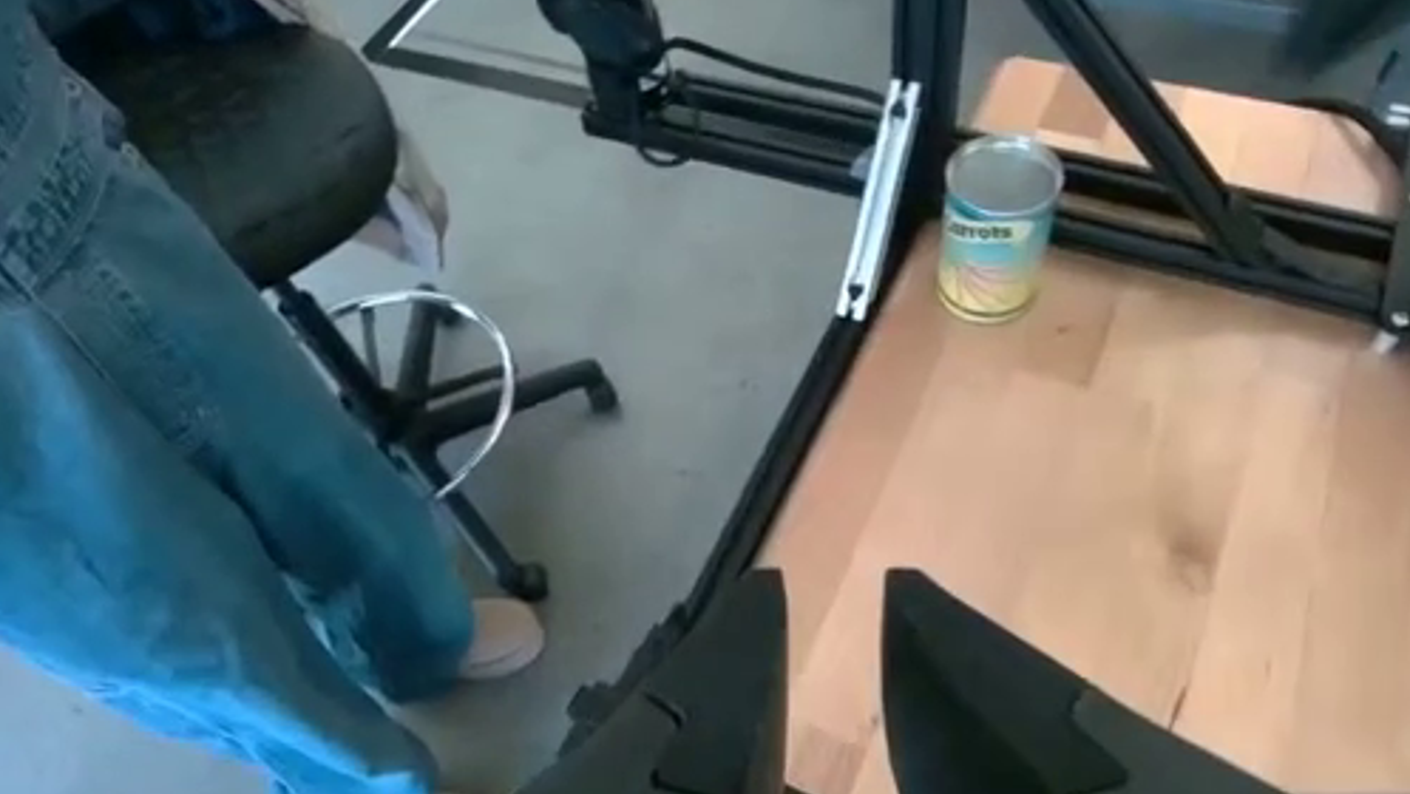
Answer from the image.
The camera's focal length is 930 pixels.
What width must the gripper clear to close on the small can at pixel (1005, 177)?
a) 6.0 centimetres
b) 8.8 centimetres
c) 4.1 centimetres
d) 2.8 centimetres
a) 6.0 centimetres
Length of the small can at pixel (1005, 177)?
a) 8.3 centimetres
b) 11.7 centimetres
b) 11.7 centimetres
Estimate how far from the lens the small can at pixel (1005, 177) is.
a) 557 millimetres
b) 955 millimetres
a) 557 millimetres
